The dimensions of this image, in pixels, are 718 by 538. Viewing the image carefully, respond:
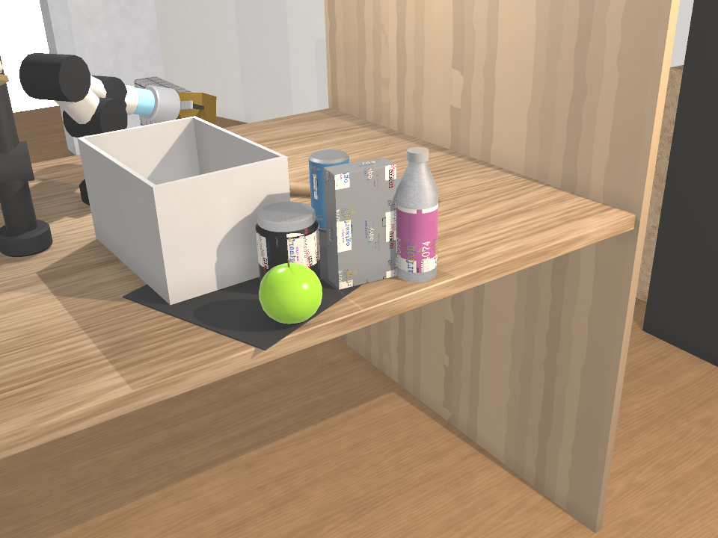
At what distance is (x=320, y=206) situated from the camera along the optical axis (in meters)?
1.256

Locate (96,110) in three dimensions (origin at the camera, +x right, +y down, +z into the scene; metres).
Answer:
(-0.457, -0.275, 1.340)

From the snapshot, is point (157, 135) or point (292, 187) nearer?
point (157, 135)

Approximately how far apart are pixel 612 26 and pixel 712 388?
1.216 metres

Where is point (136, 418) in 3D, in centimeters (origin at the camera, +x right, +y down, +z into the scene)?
(-58.3, 39.1, 201.6)

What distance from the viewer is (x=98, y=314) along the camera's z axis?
103.8 cm

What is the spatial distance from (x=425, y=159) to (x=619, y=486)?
107.1 cm

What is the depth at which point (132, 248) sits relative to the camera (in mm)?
1122

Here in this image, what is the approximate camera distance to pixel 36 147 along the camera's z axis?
4.320 meters

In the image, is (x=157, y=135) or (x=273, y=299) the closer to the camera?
(x=273, y=299)

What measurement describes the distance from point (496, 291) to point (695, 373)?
0.825 metres

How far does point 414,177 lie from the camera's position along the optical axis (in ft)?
3.428

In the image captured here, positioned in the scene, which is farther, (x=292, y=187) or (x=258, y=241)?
(x=292, y=187)

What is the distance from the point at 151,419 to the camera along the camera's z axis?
2.008 metres

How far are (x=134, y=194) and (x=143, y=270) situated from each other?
0.399ft

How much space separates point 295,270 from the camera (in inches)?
38.25

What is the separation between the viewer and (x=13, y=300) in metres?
1.082

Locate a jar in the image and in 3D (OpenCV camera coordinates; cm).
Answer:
(287,237), at (-9.5, -4.2, 102.6)
